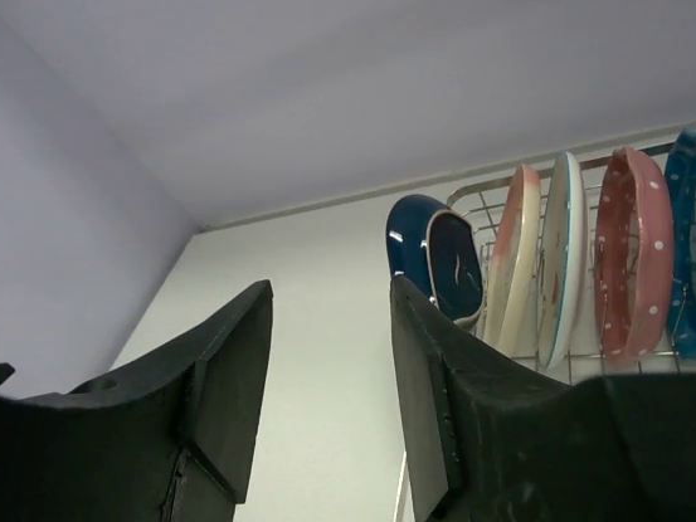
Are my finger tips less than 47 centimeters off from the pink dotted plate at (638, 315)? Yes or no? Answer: yes
